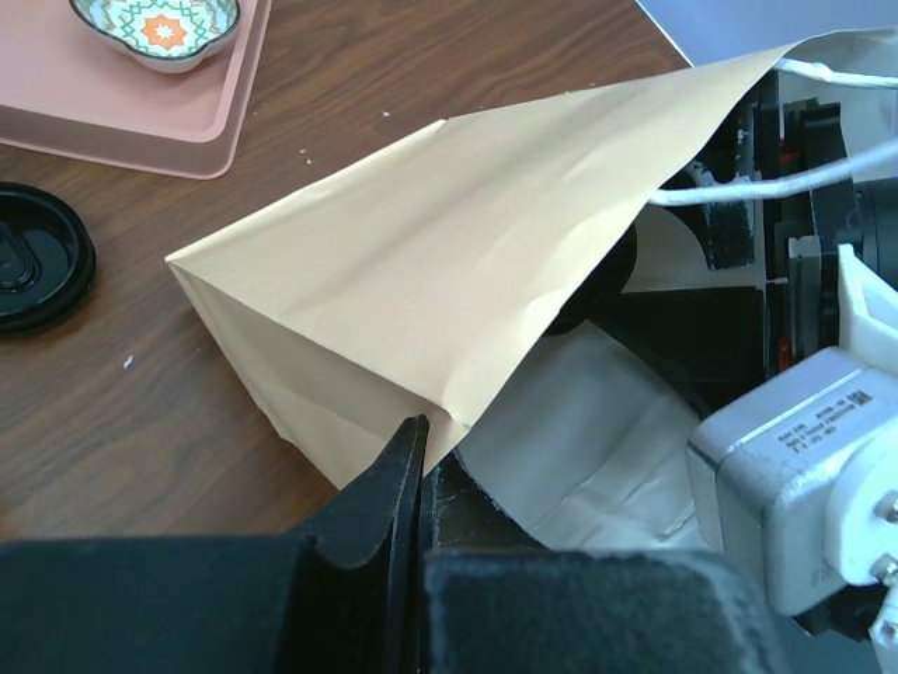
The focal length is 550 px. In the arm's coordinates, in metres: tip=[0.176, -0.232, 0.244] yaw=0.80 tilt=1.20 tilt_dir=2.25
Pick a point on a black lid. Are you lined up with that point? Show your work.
Black lid: at (48, 259)
Spot straight below the gripper: (427, 431)
Error right in the picture ≈ -0.178 m
Error up in the picture ≈ 0.127 m
Picture right, in the arm's axes = (cos(yaw), sin(yaw)) = (cos(0.80), sin(0.80)) = (0.697, 0.717)
Picture up, in the arm's axes = (-sin(yaw), cos(yaw)) = (-0.717, 0.697)
Move = error right × picture right + error up × picture up = -0.178 × (0.697, 0.717) + 0.127 × (-0.717, 0.697) = (-0.215, -0.039) m
Target = tip + move = (0.176, -0.232) + (-0.215, -0.039) = (-0.039, -0.271) m
Distance to move = √((-0.215)² + (-0.039)²) = 0.219 m
Lined up (within 0.02 m)? 0.219 ≥ 0.02, so no
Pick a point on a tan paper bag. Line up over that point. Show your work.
Tan paper bag: at (387, 294)
Spot straight below the gripper: (427, 431)
Error right in the picture ≈ -0.012 m
Error up in the picture ≈ 0.041 m
Picture right, in the arm's axes = (cos(yaw), sin(yaw)) = (cos(0.80), sin(0.80)) = (0.697, 0.717)
Picture up, in the arm's axes = (-sin(yaw), cos(yaw)) = (-0.717, 0.697)
Move = error right × picture right + error up × picture up = -0.012 × (0.697, 0.717) + 0.041 × (-0.717, 0.697) = (-0.038, 0.020) m
Target = tip + move = (0.176, -0.232) + (-0.038, 0.020) = (0.138, -0.212) m
Distance to move = √((-0.038)² + 0.020²) = 0.043 m
Lined up before the move (within 0.02 m)? 0.043 ≥ 0.02, so no
